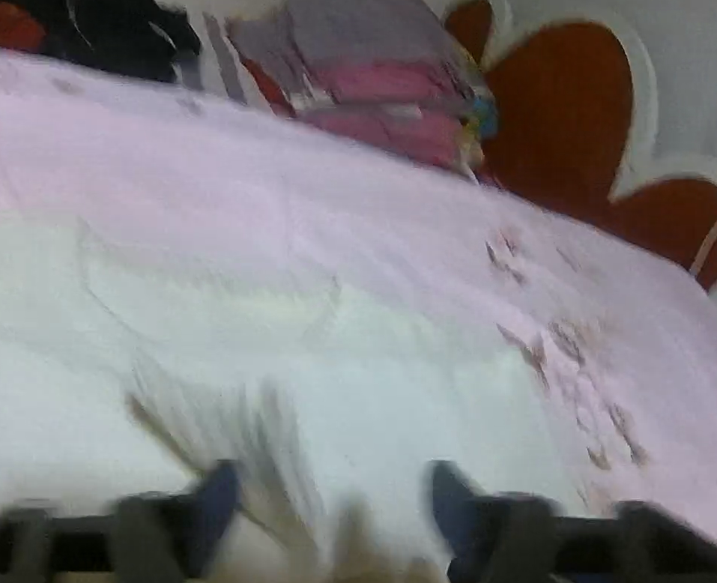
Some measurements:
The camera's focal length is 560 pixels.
which one closer to camera, the surface at <699, 264> or the surface at <316, 106>? Answer in JSON.
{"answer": "surface at <699, 264>"}

how far away is the surface at <151, 450> from the camera in this shot
[centimetres] Answer in JSON.
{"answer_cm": 18.5}

Distance of the surface at <5, 30> from the lens in centimetres? Answer in JSON.
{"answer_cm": 78.4}

Depth to the surface at <365, 330>, please. [centimetres] Answer in JSON.
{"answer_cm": 30.3}

